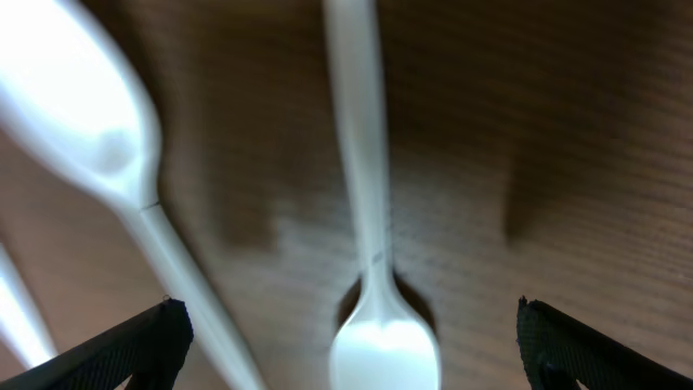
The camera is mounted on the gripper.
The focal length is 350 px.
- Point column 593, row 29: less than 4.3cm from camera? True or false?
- false
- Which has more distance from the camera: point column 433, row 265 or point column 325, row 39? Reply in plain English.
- Point column 433, row 265 is the farther one.
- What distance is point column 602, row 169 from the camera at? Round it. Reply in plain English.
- Close to 10cm.
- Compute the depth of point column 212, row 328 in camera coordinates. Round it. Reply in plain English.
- Approximately 13cm.
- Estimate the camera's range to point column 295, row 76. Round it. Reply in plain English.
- Roughly 10cm.
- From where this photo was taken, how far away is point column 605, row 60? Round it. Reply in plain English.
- Close to 9cm.
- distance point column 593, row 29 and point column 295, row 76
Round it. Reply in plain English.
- Somewhere around 8cm.
